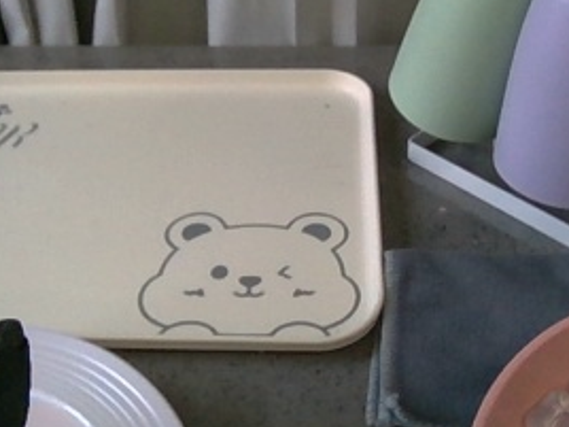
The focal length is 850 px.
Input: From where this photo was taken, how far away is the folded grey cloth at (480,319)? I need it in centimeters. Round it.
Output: The z-distance from the camera to the folded grey cloth at (480,319) is 41 cm.
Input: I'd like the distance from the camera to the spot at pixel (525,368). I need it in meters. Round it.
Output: The depth of the spot at pixel (525,368) is 0.28 m.
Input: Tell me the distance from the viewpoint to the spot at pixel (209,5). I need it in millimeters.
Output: The spot at pixel (209,5) has a depth from the camera of 665 mm.
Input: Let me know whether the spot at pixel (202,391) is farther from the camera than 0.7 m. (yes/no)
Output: No
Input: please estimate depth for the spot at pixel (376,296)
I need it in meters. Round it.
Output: Seen from the camera, the spot at pixel (376,296) lies at a depth of 0.44 m.
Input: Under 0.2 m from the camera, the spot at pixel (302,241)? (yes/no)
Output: No
